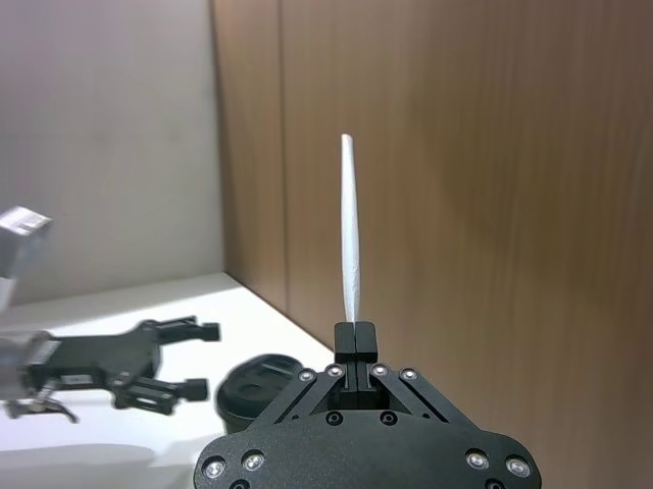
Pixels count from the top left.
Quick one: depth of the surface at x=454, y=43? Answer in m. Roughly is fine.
It's roughly 0.34m from the lens.
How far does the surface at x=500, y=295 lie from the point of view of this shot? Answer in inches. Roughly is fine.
The surface at x=500, y=295 sits about 14in away.
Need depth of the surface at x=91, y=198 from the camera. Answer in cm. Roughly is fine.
It's about 82cm away.
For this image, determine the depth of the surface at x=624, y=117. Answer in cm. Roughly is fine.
It's 25cm away.
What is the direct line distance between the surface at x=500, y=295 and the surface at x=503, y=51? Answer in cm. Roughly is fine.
I get 20cm.
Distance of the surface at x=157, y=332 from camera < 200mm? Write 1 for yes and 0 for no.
0
